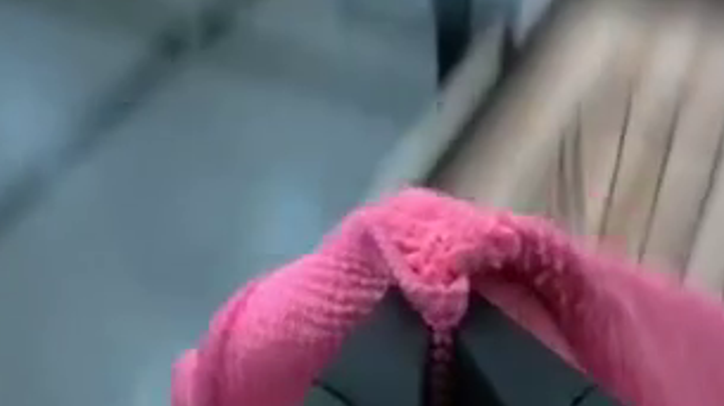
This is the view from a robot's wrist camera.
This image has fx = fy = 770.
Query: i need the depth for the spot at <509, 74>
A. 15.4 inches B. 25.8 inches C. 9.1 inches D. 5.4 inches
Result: B. 25.8 inches
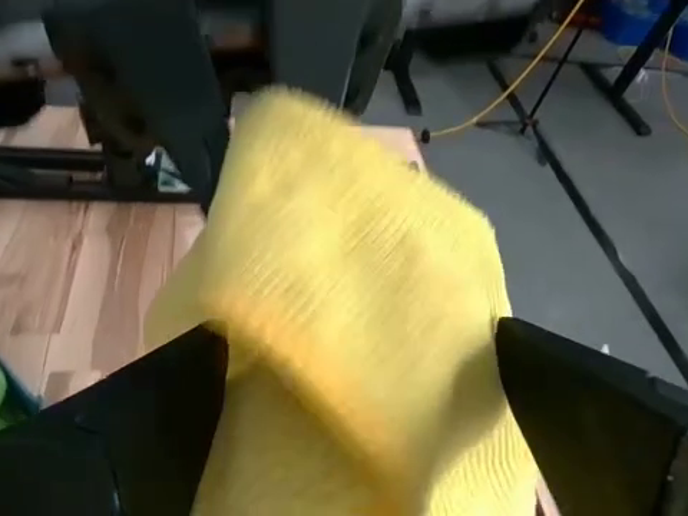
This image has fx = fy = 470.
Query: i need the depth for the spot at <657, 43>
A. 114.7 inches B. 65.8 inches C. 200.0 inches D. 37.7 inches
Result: A. 114.7 inches
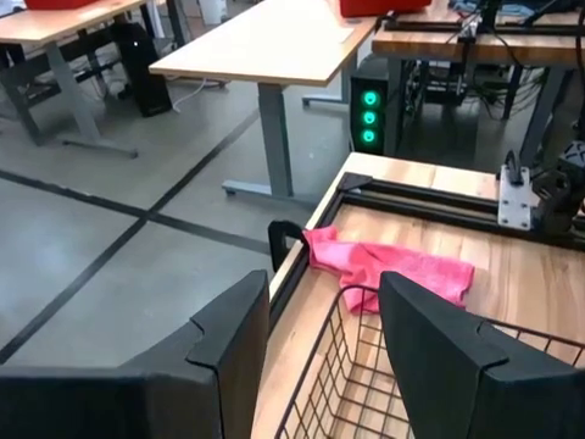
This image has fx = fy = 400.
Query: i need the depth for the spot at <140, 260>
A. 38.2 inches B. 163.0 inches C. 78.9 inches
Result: C. 78.9 inches
